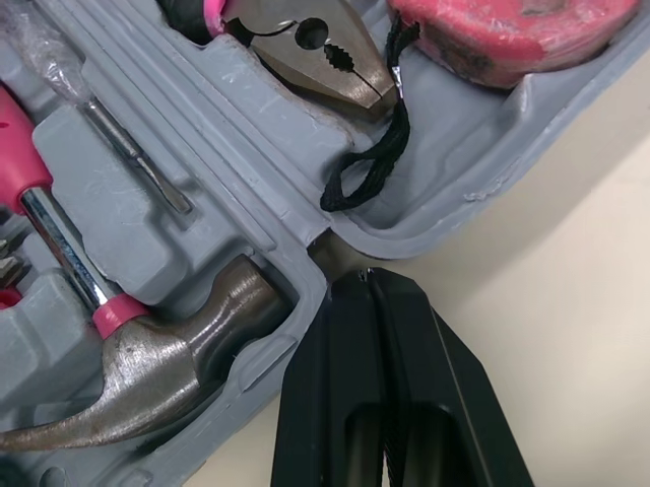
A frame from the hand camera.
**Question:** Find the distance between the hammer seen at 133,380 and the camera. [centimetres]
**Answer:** Its depth is about 9.6 cm.

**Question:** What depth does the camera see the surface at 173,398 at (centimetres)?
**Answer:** Depth: 9.5 cm.

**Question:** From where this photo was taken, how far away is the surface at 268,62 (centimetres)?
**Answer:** The surface at 268,62 sits about 11.1 cm away.

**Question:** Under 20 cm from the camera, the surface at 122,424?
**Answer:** yep

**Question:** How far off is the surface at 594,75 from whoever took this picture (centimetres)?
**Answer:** About 9.1 cm from the camera.

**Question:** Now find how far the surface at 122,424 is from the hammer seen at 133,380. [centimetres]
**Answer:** 1.0 cm or so.

